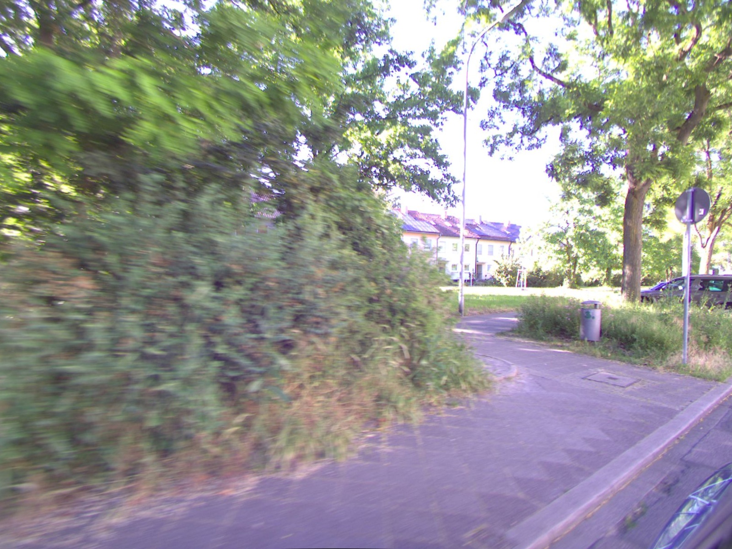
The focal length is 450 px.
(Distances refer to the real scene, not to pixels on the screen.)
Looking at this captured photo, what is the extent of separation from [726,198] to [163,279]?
26.5m

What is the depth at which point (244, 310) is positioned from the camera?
3645 millimetres

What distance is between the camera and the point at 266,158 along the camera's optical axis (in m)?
4.39

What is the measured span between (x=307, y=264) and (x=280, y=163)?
134cm

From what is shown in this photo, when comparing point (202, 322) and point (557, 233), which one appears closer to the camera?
point (202, 322)

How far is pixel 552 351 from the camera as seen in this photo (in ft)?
27.6

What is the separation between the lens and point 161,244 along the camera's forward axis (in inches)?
131

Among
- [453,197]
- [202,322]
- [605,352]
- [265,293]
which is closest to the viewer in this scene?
[202,322]

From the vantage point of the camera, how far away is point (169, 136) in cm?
301

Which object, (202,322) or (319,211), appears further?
(319,211)

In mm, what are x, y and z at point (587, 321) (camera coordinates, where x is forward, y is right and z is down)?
(8950, 4206, 863)

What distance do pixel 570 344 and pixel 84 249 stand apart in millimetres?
8687

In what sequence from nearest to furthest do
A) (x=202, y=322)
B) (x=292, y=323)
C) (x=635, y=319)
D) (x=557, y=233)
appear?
(x=202, y=322) < (x=292, y=323) < (x=635, y=319) < (x=557, y=233)

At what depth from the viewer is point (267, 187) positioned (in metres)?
5.17

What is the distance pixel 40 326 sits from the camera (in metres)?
2.91

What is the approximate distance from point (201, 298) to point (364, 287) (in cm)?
209

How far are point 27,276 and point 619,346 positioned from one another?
927cm

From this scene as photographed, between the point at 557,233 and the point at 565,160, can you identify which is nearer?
the point at 565,160

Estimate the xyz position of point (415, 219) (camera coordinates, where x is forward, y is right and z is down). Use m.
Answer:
(58.50, 6.26, -6.81)

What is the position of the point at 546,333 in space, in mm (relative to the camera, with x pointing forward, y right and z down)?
(10124, 3882, 1220)

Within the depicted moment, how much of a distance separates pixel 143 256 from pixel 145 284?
266 mm

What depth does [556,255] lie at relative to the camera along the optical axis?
42.0m

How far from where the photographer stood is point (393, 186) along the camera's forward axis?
61.9ft
